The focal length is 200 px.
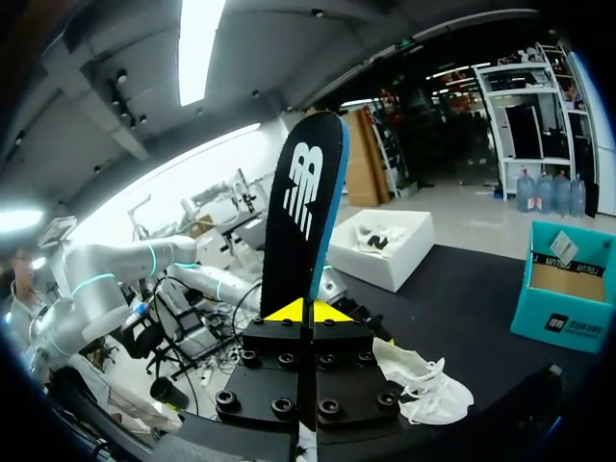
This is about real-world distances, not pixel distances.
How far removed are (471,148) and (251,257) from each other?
4405 mm

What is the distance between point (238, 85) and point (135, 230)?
3612 millimetres

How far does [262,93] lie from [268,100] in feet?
0.96

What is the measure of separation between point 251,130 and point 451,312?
16.886 ft

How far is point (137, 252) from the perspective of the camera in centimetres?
36.4

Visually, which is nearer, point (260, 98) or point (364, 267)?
point (364, 267)

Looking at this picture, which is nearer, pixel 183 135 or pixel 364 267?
pixel 364 267

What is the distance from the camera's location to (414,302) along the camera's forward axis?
52.5cm

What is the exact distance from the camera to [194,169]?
4.00 meters

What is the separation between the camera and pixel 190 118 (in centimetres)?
365.0

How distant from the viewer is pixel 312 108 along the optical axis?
444.2 centimetres

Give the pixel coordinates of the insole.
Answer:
[303, 207]

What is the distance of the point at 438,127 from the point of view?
3003mm

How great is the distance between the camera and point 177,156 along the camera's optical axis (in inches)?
146.70

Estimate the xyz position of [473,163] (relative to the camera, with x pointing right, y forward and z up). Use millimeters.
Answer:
(2936, 2655, 1145)

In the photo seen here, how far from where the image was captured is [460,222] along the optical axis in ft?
6.47

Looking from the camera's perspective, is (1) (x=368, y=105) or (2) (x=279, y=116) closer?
(1) (x=368, y=105)

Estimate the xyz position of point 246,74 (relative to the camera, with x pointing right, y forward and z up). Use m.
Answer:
(-1.246, 3.091, 3.033)
